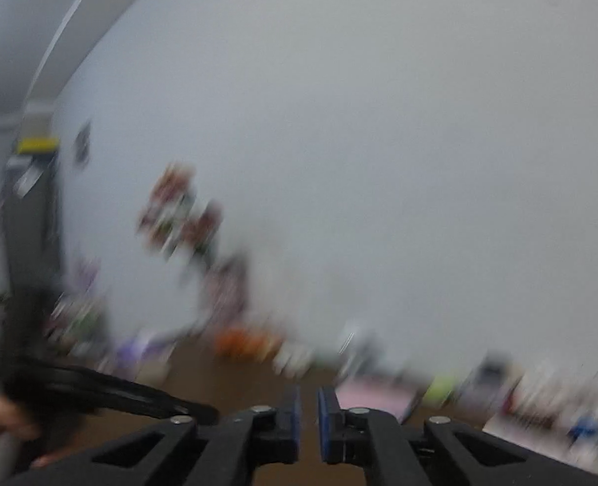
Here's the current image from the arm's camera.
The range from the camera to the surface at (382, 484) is 56 mm.
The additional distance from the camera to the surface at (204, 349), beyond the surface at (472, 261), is 295 mm.
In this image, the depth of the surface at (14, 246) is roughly 2525 mm.
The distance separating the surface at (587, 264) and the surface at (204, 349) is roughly 978 mm.
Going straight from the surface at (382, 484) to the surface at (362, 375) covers 783 mm.
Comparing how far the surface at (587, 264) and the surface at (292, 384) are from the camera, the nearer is the surface at (587, 264).
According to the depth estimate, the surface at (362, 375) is 786 mm from the camera.
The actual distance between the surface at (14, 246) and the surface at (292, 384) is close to 3040 mm.
